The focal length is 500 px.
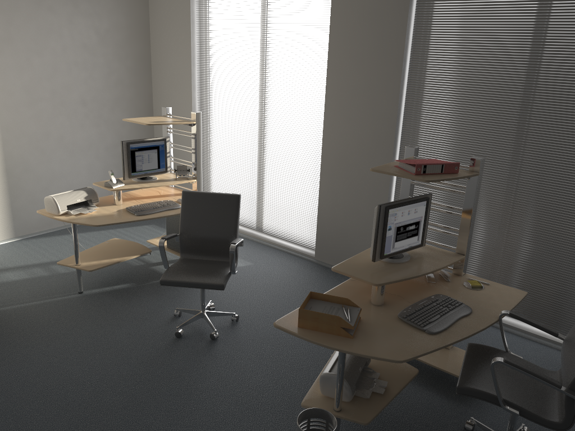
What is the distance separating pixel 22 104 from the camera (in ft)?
17.7

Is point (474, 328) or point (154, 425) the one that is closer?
point (474, 328)

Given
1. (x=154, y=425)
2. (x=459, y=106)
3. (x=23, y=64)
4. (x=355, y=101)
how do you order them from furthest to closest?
(x=23, y=64)
(x=355, y=101)
(x=459, y=106)
(x=154, y=425)

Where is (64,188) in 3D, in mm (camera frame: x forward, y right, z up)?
(5984, -2682, 327)

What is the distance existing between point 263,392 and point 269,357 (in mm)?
400

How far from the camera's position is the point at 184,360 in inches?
143

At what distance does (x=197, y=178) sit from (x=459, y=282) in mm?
2823

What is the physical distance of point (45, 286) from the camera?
4.63 meters

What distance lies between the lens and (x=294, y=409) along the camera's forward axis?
318cm

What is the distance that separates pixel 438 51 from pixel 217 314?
2864mm

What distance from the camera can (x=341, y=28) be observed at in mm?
4626

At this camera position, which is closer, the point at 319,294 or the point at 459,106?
the point at 319,294

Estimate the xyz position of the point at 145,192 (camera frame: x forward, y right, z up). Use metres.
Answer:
(5.13, -1.46, 0.24)

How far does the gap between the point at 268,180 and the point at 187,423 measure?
3.22m

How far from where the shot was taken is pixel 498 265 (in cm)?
423

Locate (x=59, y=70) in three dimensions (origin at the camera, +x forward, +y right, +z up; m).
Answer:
(5.62, -2.57, 1.63)

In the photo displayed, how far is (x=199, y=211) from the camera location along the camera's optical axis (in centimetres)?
407

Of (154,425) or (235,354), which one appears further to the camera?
(235,354)

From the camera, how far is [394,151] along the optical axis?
4.58m

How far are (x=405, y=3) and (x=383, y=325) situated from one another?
111 inches

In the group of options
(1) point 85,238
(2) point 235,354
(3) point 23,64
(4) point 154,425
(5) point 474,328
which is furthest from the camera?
(1) point 85,238

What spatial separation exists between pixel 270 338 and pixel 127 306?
4.36 ft

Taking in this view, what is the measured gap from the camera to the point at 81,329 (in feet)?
13.0
